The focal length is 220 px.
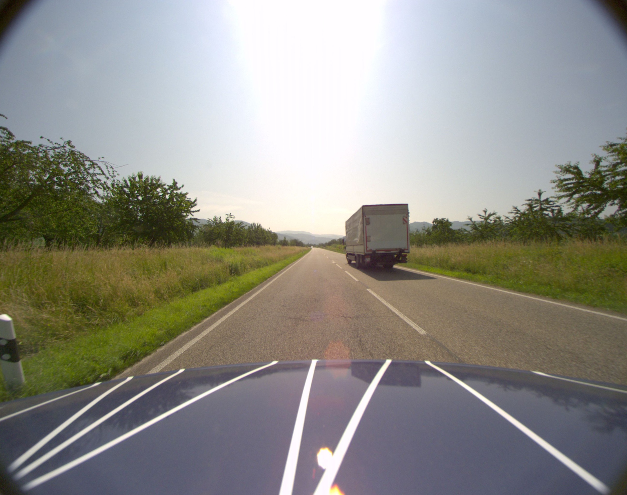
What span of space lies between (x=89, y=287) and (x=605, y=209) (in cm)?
2271

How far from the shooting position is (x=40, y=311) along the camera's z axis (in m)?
4.38

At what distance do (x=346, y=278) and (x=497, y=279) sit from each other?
6265 millimetres

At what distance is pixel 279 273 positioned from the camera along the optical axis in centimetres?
1479

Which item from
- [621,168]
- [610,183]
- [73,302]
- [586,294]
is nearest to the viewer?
[73,302]

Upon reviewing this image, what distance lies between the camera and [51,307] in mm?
4683

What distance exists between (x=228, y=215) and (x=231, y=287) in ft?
104

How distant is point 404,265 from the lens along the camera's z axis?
11493 mm

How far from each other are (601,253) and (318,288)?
1098 cm

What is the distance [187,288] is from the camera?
8.47 m

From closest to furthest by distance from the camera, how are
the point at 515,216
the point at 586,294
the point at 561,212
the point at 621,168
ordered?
the point at 586,294
the point at 621,168
the point at 561,212
the point at 515,216

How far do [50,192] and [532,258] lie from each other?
21.3 metres

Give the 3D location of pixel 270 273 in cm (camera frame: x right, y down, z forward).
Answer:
(-282, 149, 1405)

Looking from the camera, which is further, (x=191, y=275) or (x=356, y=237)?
(x=356, y=237)

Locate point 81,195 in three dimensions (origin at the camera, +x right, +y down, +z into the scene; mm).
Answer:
(-10606, -2473, 10002)

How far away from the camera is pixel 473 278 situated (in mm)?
9823

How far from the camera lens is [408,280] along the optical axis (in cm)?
1022

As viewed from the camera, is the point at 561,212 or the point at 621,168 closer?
the point at 621,168

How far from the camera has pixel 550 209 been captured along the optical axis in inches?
704

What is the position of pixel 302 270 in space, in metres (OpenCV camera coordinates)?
(-0.88, 1.51, 16.47)

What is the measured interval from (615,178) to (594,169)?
1.66 m

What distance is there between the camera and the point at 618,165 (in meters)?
10.8

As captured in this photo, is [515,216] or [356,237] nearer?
[356,237]
